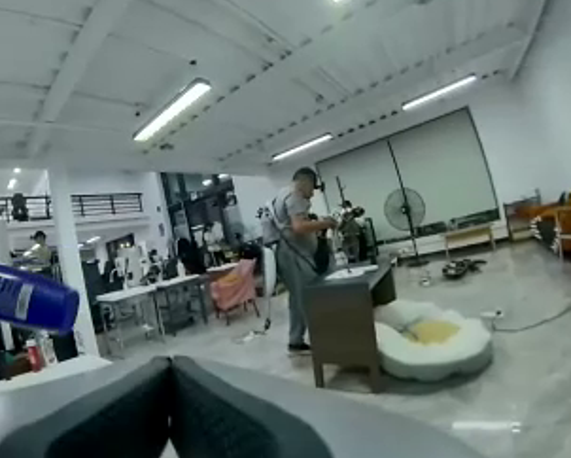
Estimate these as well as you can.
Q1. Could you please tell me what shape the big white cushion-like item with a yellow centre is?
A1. Like a flower

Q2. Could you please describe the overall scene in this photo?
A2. This is a large, bright indoor workspace with a white ceiling, strip lights and a shiny floor. A person in a cap stands beside a desk near the middle, with more tables and people in the background on the left. A dark gripper fills the bottom edge, and a blue object juts in from the left.

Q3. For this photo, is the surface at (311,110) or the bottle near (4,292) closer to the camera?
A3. The bottle near (4,292)

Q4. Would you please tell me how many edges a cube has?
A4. Twelve edges

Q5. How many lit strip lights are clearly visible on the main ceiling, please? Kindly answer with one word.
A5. Three

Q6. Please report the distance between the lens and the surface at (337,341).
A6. 197 centimetres

